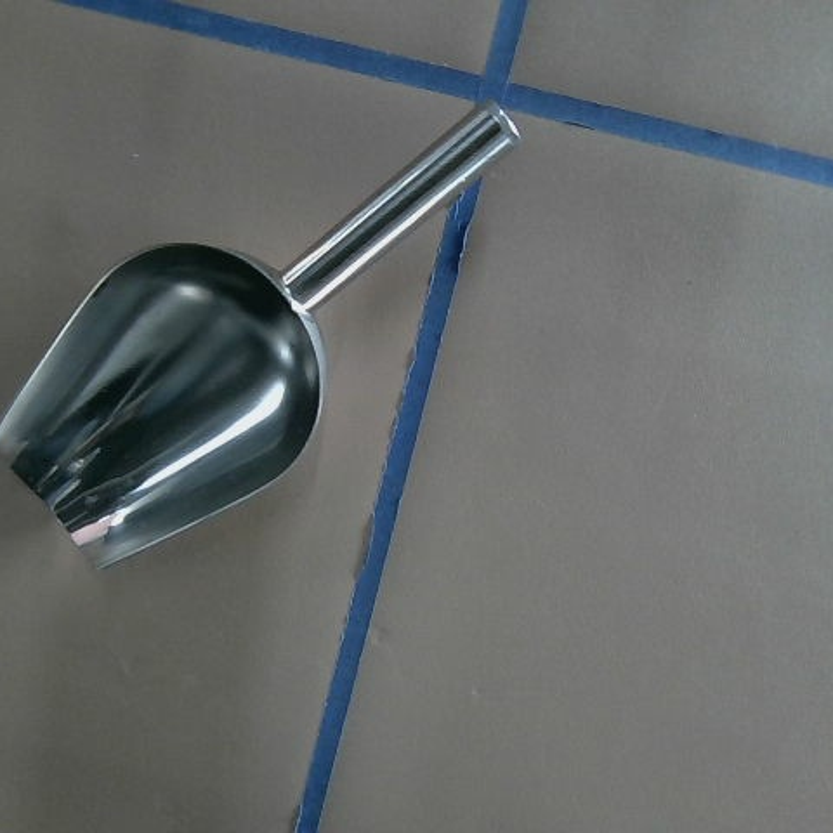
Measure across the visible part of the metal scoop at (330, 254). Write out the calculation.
Physical span ≈ 23.1 cm
Endpoints: (47, 502), (501, 106)
Span in pixels = √((501 - 47)² + (502 - 106)²) = 602 px
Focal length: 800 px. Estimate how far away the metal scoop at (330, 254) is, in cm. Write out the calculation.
Distance from the camera = focal length × physical span / span in pixels = 800 × 23.1 / 602 = 30.7 cm
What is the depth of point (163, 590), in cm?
34.7
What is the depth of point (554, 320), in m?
0.325
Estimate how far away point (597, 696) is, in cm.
34.4
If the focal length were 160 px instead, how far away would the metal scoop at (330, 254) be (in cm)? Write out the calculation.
Distance from the camera = focal length × physical span / span in pixels = 160 × 23.1 / 602 = 6.1 cm
